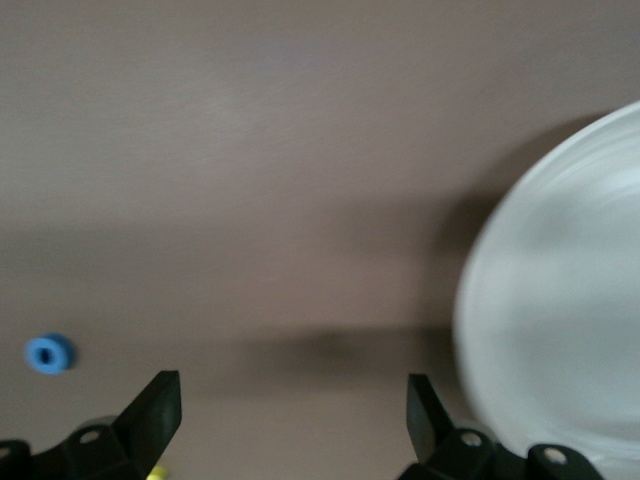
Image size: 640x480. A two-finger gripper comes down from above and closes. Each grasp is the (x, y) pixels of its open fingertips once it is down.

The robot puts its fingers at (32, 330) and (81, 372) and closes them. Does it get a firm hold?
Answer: Yes

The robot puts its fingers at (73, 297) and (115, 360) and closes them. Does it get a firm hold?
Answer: No

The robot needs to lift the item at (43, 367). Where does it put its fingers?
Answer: [[36, 319], [77, 381]]

